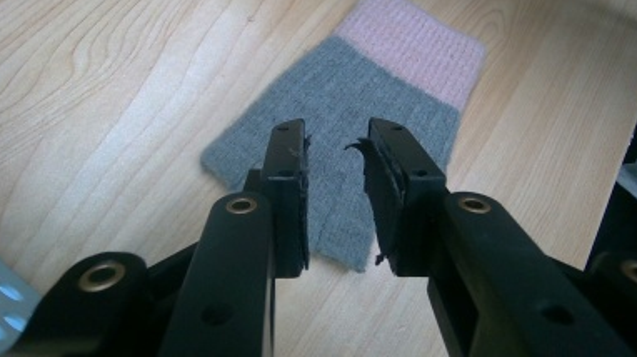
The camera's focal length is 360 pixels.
Lengthwise, the pink ribbed cuff comes in at around 8.9 centimetres.
The real-world distance between the pink ribbed cuff located at 419,49 and the knitted sock located at 394,69 is approximately 2.6 centimetres.
From where the picture was taken, the knitted sock is about 21.4 centimetres away.
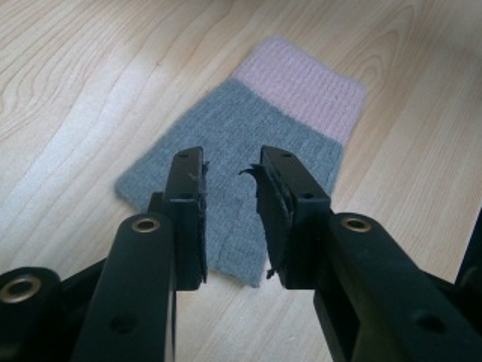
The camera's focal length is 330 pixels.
The real-world distance between the pink ribbed cuff located at 317,95 and the knitted sock located at 285,104 is approximately 2.9 centimetres.
From where the picture was taken, the knitted sock is about 21.9 centimetres away.
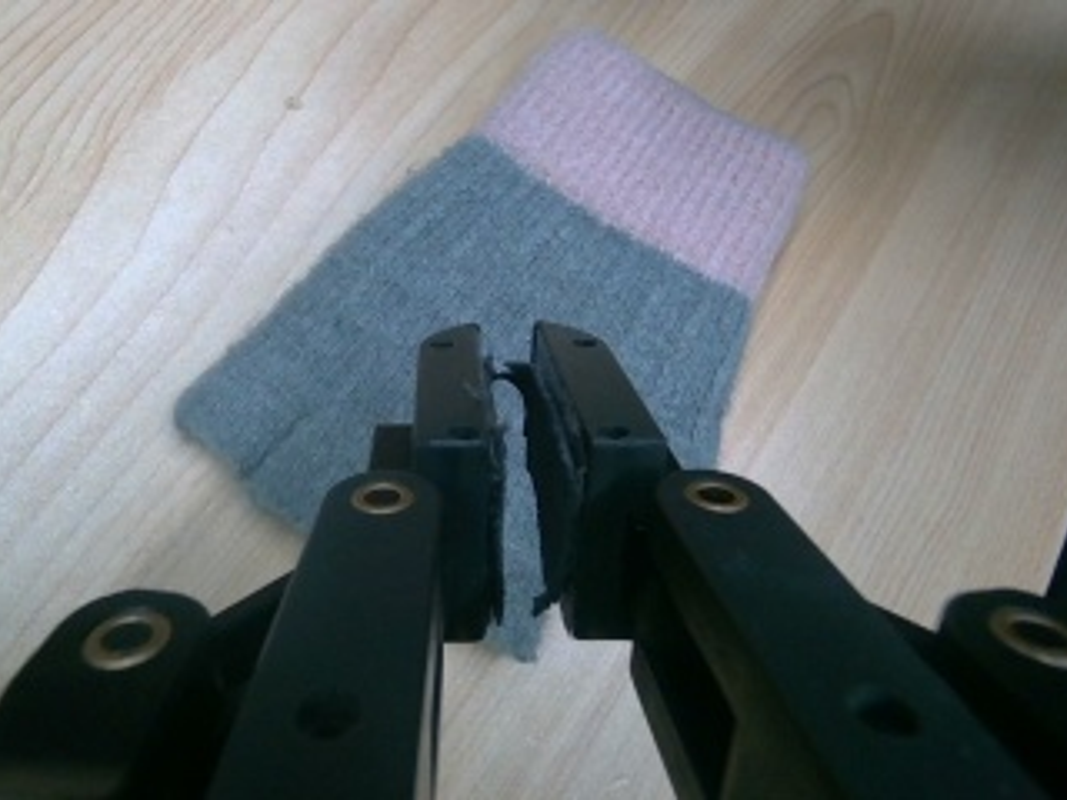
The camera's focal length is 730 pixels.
The real-world distance between the knitted sock located at 595,218 and the pink ribbed cuff located at 685,175 is approximately 3.4 centimetres.
From where the picture was taken, the pink ribbed cuff is about 20.7 centimetres away.
